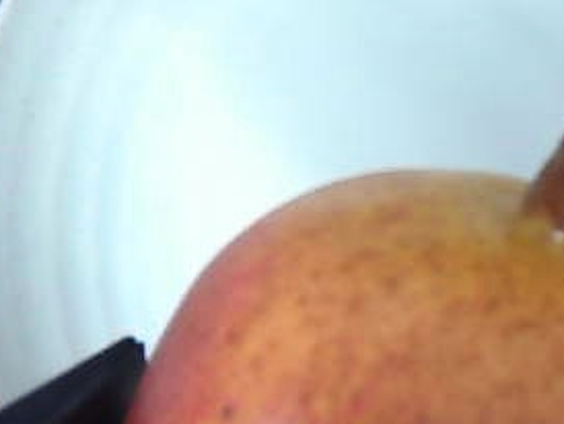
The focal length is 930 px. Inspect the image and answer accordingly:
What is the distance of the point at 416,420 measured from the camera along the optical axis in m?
0.078

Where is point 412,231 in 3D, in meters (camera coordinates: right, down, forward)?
(0.012, 0.002, 0.090)

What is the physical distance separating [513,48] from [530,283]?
11.8 centimetres

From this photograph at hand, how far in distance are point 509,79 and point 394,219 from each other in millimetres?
109

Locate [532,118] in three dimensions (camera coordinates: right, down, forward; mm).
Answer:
(52, -19, 189)

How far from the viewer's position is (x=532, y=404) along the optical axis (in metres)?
0.077

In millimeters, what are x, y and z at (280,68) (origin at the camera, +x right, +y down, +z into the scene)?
(0, -32, 211)

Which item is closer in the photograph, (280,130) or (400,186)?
(400,186)

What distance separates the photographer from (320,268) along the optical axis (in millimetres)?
89

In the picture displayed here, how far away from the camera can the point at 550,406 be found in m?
0.077

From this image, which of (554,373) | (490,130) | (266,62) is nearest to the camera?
(554,373)

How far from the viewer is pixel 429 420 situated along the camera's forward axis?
0.078 m

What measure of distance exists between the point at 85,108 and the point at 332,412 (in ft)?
0.501

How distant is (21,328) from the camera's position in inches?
8.70

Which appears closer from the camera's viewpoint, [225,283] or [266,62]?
[225,283]

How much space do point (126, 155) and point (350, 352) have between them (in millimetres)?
148

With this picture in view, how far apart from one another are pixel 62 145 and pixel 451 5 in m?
0.093

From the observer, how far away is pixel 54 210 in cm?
22.2

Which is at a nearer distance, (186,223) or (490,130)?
(490,130)

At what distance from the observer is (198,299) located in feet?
0.327

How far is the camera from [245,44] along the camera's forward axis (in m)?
0.214

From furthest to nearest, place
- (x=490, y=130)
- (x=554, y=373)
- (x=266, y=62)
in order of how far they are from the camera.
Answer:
(x=266, y=62), (x=490, y=130), (x=554, y=373)

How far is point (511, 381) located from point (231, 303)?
29 mm
